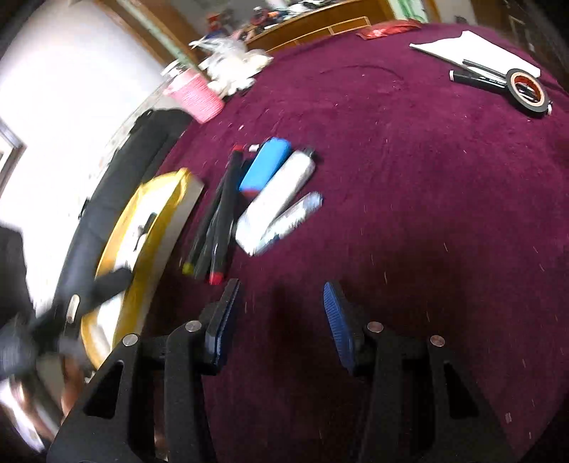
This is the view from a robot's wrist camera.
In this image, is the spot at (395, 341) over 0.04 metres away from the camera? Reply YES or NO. YES.
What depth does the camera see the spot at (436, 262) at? About 0.10 metres.
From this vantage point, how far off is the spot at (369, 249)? About 0.13 metres.
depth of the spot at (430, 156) About 0.14 metres.
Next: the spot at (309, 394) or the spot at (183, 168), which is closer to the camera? The spot at (309, 394).
